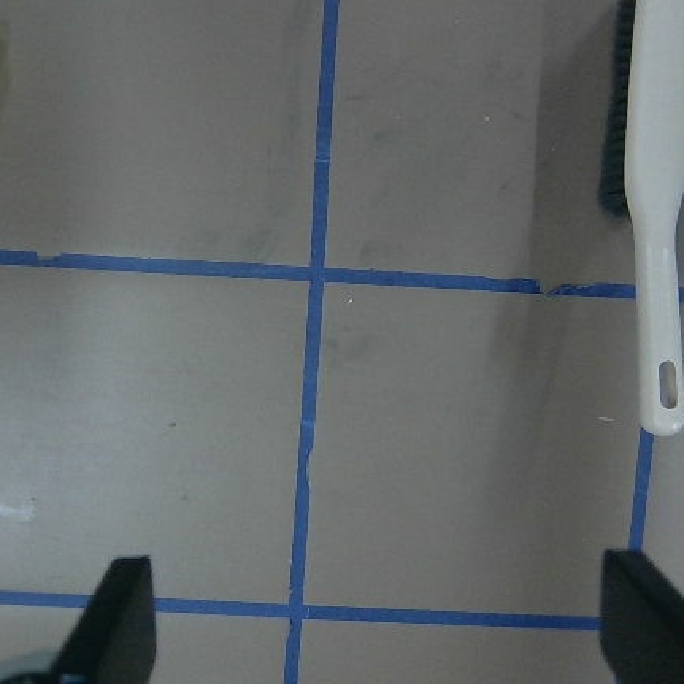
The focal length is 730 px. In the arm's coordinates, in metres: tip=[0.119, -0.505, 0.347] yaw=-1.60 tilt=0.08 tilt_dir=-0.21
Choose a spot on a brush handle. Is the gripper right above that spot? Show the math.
Brush handle: pixel (662, 56)
Going straight down, the gripper lands at: (332, 380)
Gap right in the image ≈ 0.203 m
Gap up in the image ≈ 0.202 m
Image right, in the arm's axes = (cos(yaw), sin(yaw)) = (cos(-1.60), sin(-1.60)) = (-0.029, -1.000)
Image up, in the arm's axes = (-sin(yaw), cos(yaw)) = (1.000, -0.029)
Move = gap right · image right + gap up · image up = 0.203 · (-0.029, -1.000) + 0.202 · (1.000, -0.029) = (0.196, -0.209) m
Goal = tip + move = (0.119, -0.505) + (0.196, -0.209) = (0.315, -0.714) m
Distance to move = √(0.196² + (-0.209)²) = 0.287 m
Lined up (within 0.02 m)? 0.287 ≥ 0.02, so no
